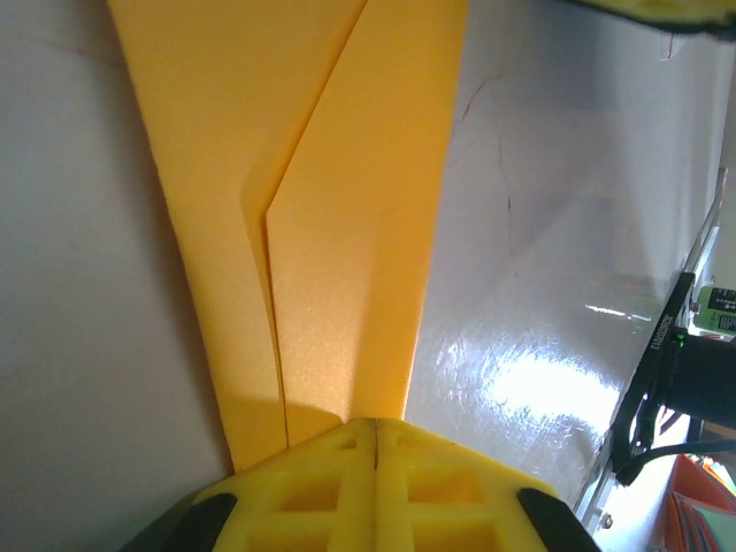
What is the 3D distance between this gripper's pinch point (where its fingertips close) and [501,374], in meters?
0.067

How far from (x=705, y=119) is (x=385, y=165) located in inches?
15.34

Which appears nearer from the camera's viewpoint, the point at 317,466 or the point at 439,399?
the point at 317,466

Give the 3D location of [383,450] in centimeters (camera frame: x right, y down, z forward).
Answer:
(0.3, 3.0, 7.6)

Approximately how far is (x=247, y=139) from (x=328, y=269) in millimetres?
25

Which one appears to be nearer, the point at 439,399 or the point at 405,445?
the point at 405,445

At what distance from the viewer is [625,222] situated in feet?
0.743

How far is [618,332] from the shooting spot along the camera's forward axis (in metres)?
0.259

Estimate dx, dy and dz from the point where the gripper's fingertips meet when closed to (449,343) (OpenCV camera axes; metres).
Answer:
(0.019, -0.017, 0.024)

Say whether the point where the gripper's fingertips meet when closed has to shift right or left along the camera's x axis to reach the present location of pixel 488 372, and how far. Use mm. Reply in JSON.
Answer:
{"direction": "right", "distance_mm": 35}

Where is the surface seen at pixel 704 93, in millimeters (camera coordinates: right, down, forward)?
(246, -133, 328)

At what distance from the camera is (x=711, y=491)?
24.48 inches

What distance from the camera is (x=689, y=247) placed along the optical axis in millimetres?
407

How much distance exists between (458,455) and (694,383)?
344 mm

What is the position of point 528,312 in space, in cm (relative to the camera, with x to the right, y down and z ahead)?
(5.4, 1.3, 15.3)

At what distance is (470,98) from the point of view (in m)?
0.105

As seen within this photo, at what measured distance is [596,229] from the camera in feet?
0.635

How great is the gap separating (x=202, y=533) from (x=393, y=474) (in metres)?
0.028

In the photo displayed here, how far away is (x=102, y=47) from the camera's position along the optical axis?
0.050m

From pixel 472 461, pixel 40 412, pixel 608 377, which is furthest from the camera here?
pixel 608 377

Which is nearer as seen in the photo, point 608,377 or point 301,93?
point 301,93

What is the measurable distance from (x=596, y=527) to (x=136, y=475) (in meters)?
0.327

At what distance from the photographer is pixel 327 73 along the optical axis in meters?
0.070

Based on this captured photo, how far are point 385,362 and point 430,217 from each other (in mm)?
32

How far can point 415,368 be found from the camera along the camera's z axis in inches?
4.25

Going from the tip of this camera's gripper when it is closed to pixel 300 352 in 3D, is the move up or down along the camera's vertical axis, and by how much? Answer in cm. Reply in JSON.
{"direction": "up", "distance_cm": 2.2}

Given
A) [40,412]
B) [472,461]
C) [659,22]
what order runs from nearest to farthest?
[40,412] → [472,461] → [659,22]
